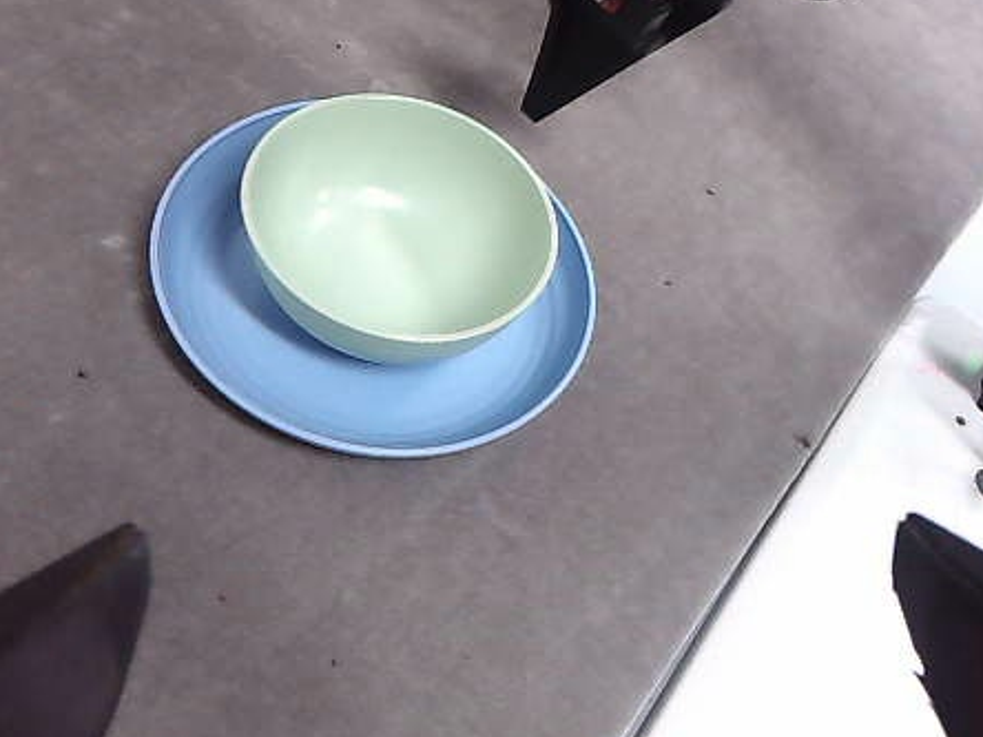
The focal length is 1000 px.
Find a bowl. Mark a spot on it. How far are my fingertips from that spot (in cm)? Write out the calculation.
Where the fingertips would meet: pixel (533, 548), depth ≈ 12.3 cm
Bowl: pixel (404, 229), depth ≈ 48.7 cm
Forward = object depth - fingertip depth = 48.7 - 12.3 = 36.4 cm
Right of the fingertips ≈ -6.0 cm
Down from the fingertips ≈ -6.7 cm
Straight-line distance = √(forward² + right² + down²) = √(36.4² + (-6.0)² + (-6.7)²) = 37.5 cm
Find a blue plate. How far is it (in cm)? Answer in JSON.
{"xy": [339, 403], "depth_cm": 42.7}
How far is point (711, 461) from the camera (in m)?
0.475
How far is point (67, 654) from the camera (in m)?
0.103
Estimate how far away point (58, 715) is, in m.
0.102
